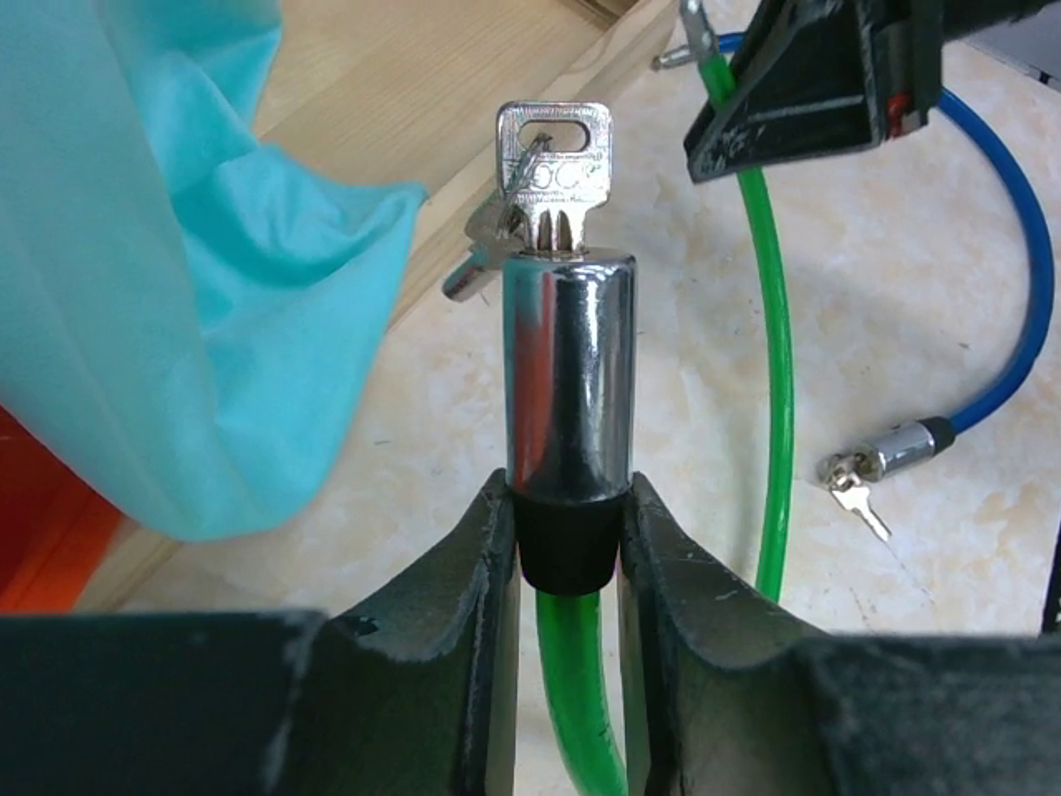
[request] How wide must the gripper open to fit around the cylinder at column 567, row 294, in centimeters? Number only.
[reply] 2.1
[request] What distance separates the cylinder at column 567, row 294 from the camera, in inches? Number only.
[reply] 4.2
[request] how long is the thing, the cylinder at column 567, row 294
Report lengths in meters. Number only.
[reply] 0.040
